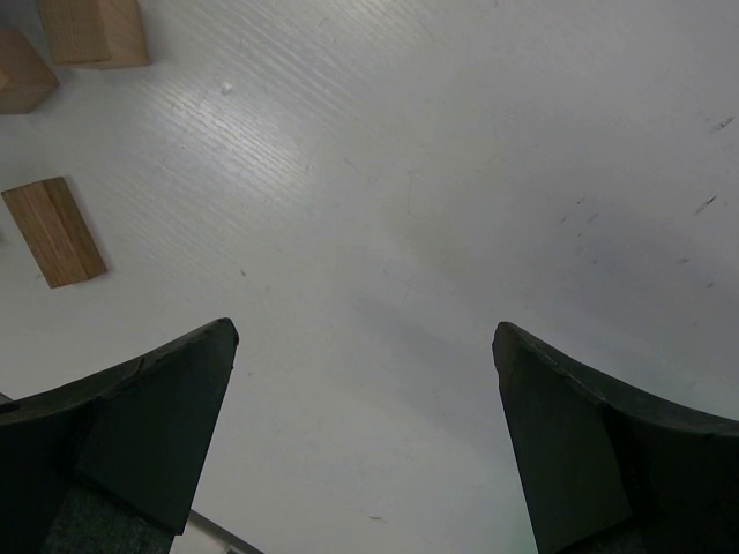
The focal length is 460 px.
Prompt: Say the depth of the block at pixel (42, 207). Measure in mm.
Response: 248 mm

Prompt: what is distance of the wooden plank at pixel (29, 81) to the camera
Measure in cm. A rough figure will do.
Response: 22 cm

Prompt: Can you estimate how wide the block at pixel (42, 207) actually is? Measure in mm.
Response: 34 mm

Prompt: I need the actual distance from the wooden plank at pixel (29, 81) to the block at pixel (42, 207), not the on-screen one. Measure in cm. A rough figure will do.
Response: 7 cm

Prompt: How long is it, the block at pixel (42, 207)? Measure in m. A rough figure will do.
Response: 0.06 m

